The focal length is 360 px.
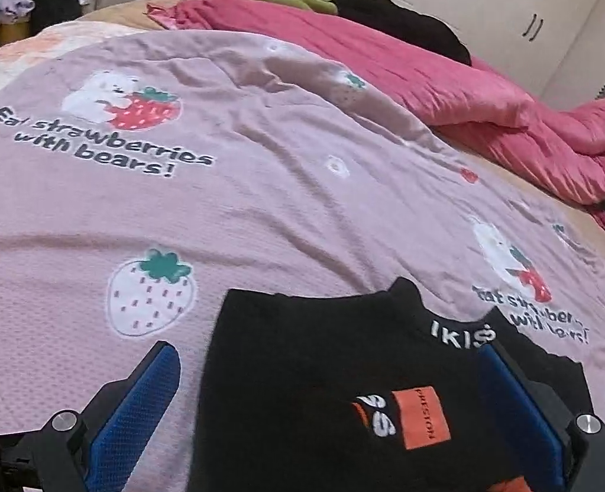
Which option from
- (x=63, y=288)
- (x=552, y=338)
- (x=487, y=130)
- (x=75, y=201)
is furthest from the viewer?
(x=487, y=130)

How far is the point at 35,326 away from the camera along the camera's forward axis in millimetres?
177

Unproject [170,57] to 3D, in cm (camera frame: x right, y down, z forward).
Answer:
(-20.5, -28.4, 47.6)

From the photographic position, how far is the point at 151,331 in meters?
0.21

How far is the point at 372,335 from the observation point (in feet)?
0.90

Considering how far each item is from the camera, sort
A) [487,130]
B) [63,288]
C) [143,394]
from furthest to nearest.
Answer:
[487,130] → [63,288] → [143,394]

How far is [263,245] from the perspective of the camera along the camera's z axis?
1.002ft

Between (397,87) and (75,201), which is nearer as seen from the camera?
(75,201)

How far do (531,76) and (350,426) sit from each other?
3030 millimetres

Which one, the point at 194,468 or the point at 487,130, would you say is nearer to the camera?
the point at 194,468

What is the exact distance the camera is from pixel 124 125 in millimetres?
349

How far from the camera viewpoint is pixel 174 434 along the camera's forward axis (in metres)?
0.17

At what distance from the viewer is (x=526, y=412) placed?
0.224 feet

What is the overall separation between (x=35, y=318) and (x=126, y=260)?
81 mm

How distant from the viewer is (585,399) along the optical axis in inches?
11.41

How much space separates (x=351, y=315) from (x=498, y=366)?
0.20 m

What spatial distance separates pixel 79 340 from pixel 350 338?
18.8 cm

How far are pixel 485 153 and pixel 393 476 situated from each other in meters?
0.90

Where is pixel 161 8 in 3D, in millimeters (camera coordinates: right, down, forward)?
(-387, -627, 767)

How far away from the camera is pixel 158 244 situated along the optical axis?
0.859 feet

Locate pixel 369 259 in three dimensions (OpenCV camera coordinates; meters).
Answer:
(0.064, 0.012, 0.345)

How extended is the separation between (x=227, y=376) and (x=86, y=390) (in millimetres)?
86
